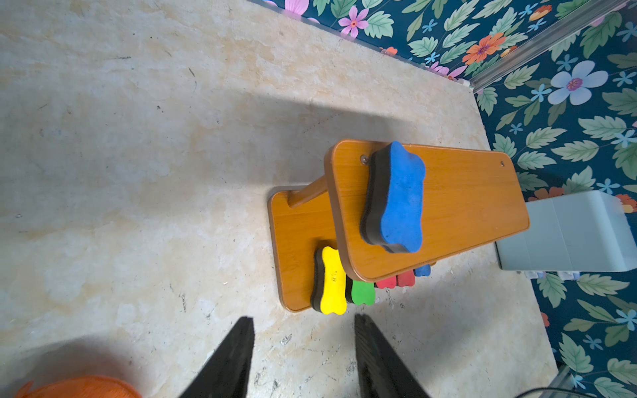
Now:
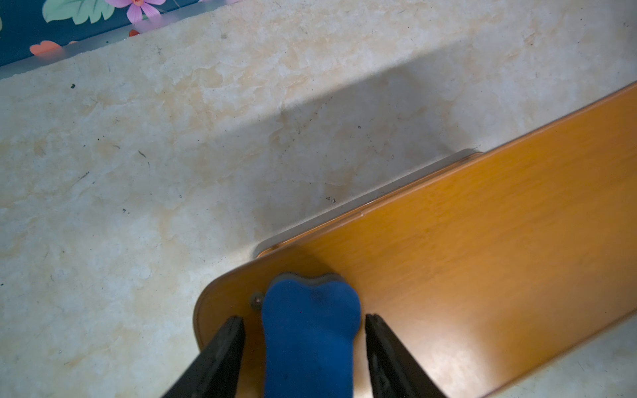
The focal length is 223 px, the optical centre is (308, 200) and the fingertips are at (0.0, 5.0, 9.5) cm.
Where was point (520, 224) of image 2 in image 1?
[463, 184]
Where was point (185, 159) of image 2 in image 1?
[230, 96]
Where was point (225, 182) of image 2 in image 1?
[258, 129]
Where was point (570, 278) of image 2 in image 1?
[477, 215]
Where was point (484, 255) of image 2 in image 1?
[451, 190]
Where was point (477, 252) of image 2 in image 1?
[449, 187]
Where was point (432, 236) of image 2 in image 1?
[435, 171]
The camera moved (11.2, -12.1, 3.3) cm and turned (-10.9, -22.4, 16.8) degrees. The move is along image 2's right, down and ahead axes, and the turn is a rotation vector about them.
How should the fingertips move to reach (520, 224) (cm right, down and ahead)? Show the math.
In image 1: (463, 184)
Lens distortion: small
Without the rotation = (463, 184) rotated by (10.9, 22.4, -16.8) degrees = (645, 29)
Shift in y = 29 - 224 = -195 px
Pixels from centre = 29 - 200 = -171 px
Depth = (focal length * move down - pixels from centre * move ahead) / shift = (223 * (-12.1) - (-171) * 3.3) / (-195) = (-2698.3 - (-564.3)) / (-195) = -2134 / (-195) = 10.9 cm
Right of the camera ≈ 10.5 cm
Down from the camera ≈ 1.1 cm
From the fingertips = (right, down, depth) - fingertips = (10.5, 1.1, 10.9) - (0.0, 5.0, 9.5) = (10.5, -3.9, 1.4) cm
Between the fingers? no
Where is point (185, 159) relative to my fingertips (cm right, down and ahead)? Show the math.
In image 1: (230, 96)
Lens distortion: small
Without the rotation = (230, 96) rotated by (10.9, 22.4, -16.8) degrees = (283, 67)
Shift in x = 283 - 185 = 98 px
Pixels from centre = 283 - 308 = -25 px
Depth = (focal length * move right - pixels from centre * move ahead) / shift = (223 * 11.2 - (-25) * 3.3) / 98 = (2497.6 - (-82.5)) / 98 = 2580.1 / 98 = 26.3 cm
Right of the camera ≈ -14.5 cm
Down from the camera ≈ -4.6 cm
From the fingertips = (right, down, depth) - fingertips = (-14.5, -4.6, 26.3) - (0.0, 5.0, 9.5) = (-14.5, -9.6, 16.8) cm
Between the fingers? no
